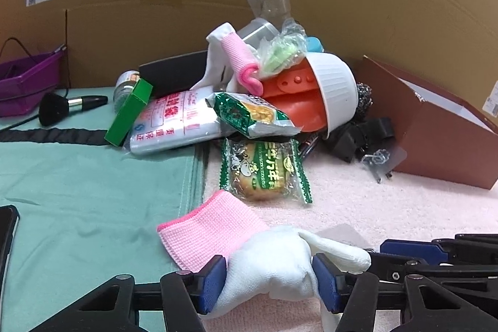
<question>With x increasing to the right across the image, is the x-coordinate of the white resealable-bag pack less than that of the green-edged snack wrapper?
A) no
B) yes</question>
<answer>B)</answer>
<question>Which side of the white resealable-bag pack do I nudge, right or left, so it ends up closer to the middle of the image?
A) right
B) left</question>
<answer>B)</answer>
